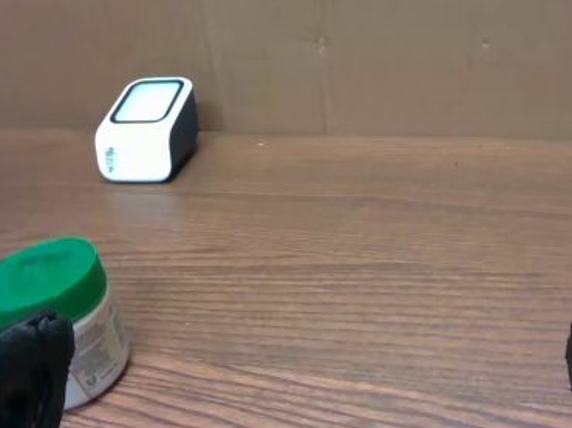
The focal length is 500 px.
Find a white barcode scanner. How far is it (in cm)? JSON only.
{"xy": [146, 132], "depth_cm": 54.9}
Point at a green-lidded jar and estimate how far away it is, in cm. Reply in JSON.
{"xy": [50, 277], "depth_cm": 28.6}
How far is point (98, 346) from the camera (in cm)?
29.6
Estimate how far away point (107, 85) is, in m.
0.723
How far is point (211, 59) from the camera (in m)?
0.660
